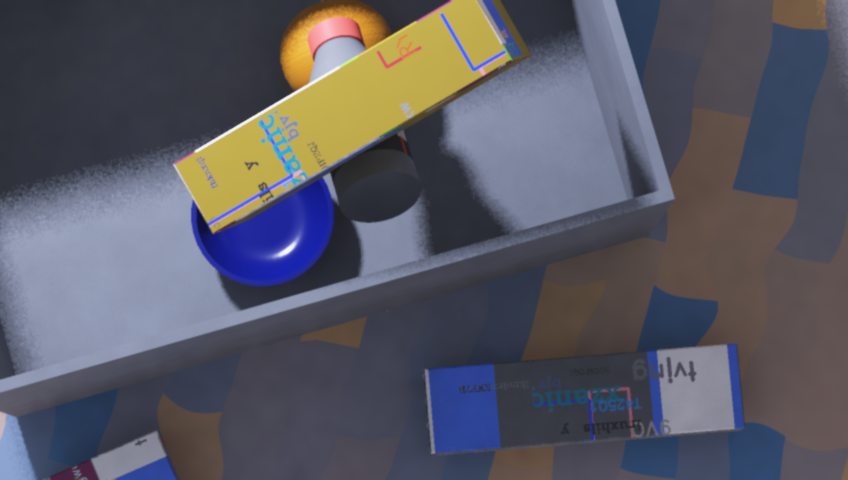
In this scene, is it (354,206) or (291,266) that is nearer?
(354,206)

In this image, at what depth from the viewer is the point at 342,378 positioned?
1.64m

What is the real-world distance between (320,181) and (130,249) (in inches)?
4.70

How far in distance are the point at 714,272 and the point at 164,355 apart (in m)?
0.33

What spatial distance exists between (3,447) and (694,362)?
0.40 metres

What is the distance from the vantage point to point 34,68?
1.65m

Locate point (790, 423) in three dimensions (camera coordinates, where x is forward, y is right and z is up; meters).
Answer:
(1.635, 0.211, -0.106)

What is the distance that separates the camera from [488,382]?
1599mm

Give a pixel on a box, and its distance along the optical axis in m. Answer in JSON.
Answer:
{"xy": [583, 399], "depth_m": 1.598}

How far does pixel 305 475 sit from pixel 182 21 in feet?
0.90

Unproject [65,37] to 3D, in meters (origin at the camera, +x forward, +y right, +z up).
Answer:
(1.656, -0.209, 0.118)

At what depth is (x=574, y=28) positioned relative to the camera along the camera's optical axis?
165.7cm

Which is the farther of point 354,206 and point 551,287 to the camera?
point 551,287

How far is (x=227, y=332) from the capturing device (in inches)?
58.96

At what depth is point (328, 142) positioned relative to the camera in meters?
1.44

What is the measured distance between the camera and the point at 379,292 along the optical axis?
1520 millimetres

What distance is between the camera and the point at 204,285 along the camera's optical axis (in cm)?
164.0
